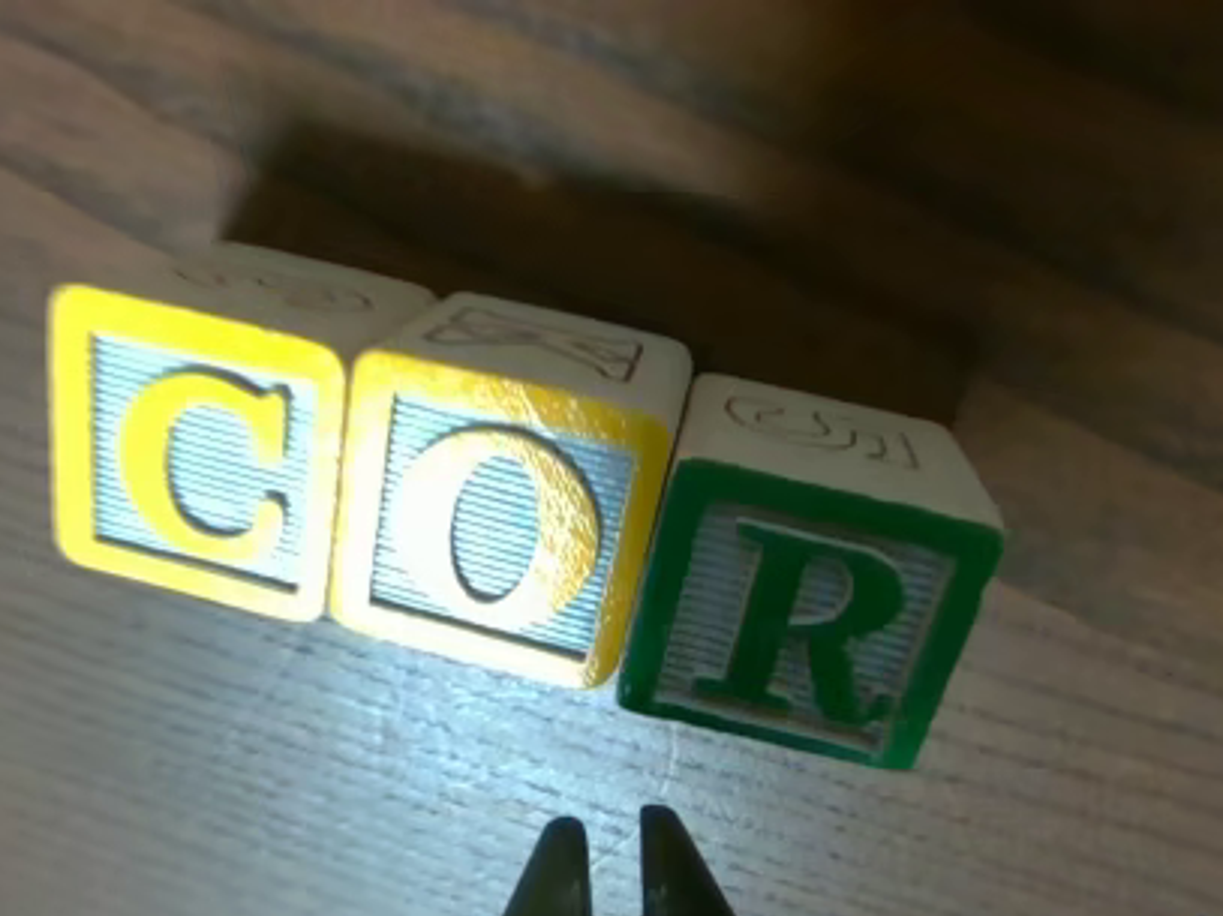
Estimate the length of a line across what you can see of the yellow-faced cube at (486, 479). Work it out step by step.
Physical size ≈ 2.9 cm
Opposite edges: (345, 445), (649, 519)
Size in pixels = √((649 − 345)² + (519 − 445)²) = 313 px
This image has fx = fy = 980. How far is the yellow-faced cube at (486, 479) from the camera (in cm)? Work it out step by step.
Distance = focal length × physical size ÷ size in pixels = 980 × 2.9 ÷ 313 = 9.1 cm
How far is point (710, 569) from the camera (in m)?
0.09
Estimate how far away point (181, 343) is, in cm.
9.0
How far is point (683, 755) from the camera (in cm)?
13.5
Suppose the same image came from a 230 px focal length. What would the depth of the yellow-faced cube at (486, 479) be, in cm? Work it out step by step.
Distance = focal length × physical size ÷ size in pixels = 230 × 2.9 ÷ 313 = 2.1 cm
